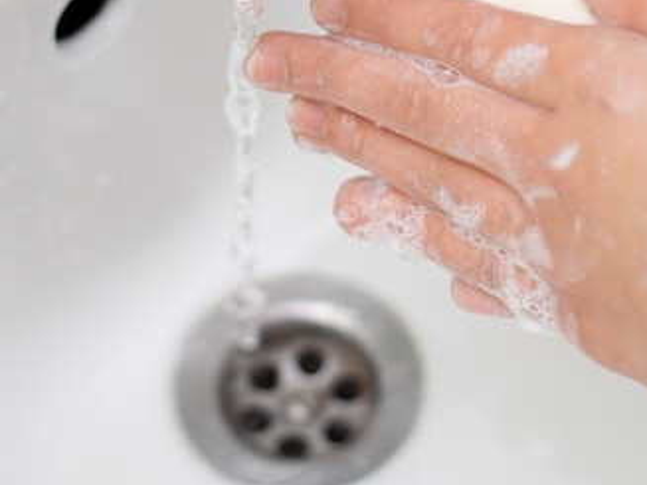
depth reading for the overflow hole at (88, 4) = 21.4in
sensor-to-metal drain strainer distance = 24.3in
